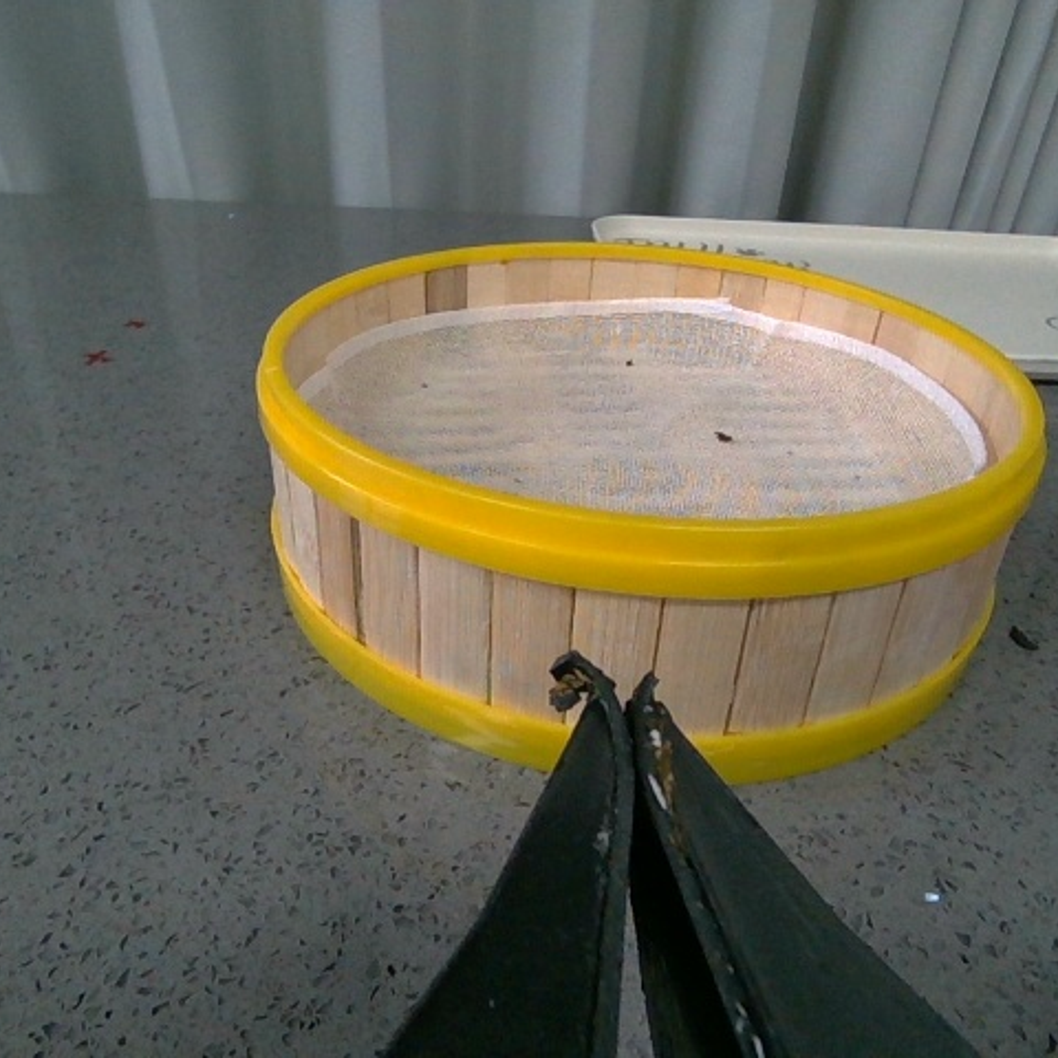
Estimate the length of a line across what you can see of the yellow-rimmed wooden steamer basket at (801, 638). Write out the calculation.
Physical size ~ 17.2 cm
Opposite edges: (277, 485), (1007, 536)
Size in the image = sqrt((1007 - 277)**2 + (536 - 485)**2) = 732 px
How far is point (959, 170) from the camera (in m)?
0.67
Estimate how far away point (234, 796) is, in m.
0.19
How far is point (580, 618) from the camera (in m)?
0.18
